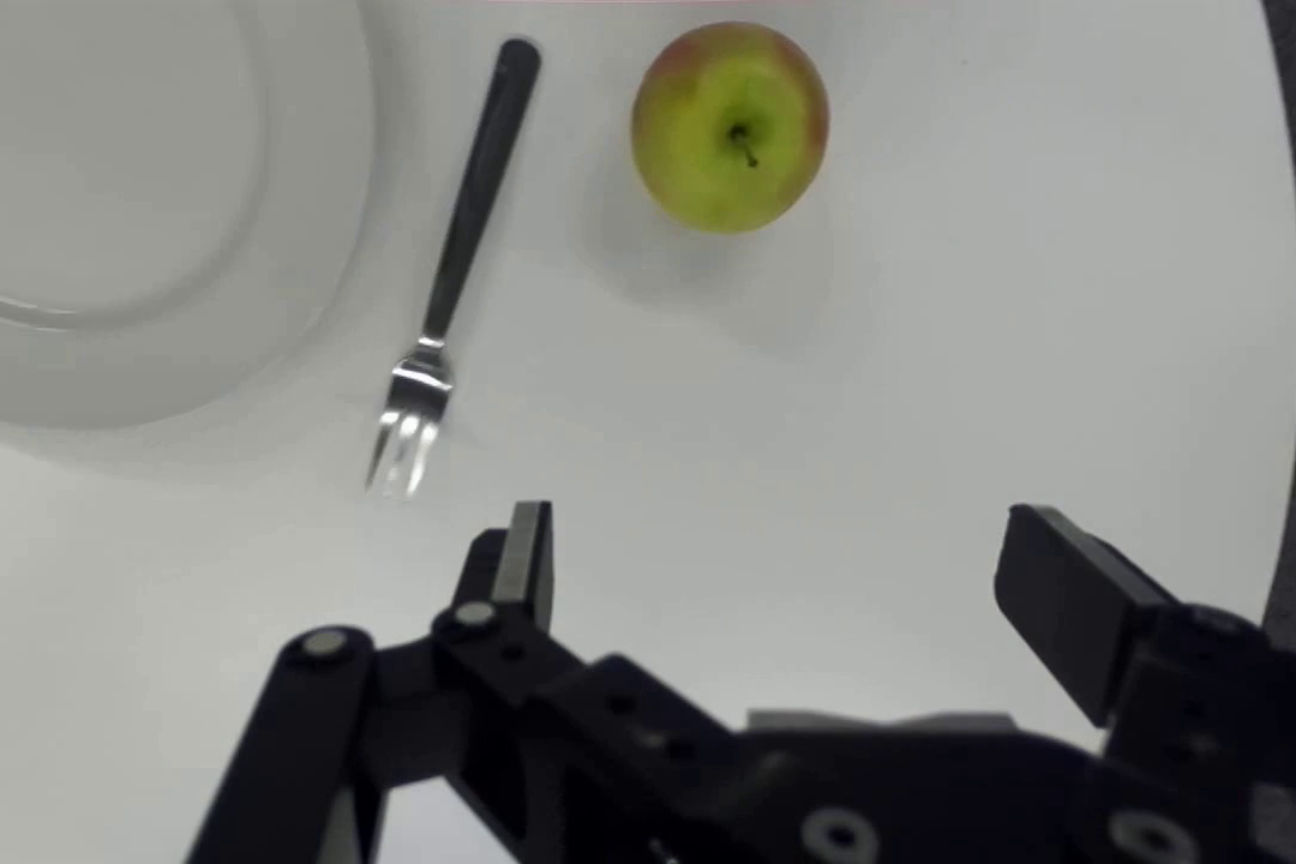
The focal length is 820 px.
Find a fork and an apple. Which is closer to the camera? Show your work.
Fork: pixel (423, 373), depth ≈ 35.1 cm
Apple: pixel (732, 109), depth ≈ 25.9 cm
Comparison: 25.9 < 35.1
Answer: apple
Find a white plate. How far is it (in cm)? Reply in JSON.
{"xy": [113, 148], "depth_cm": 31.0}
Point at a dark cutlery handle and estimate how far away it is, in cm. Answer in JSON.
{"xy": [519, 61], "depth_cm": 30.9}
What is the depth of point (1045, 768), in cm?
8.3
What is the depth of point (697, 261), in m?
0.340
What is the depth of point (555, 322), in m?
0.347
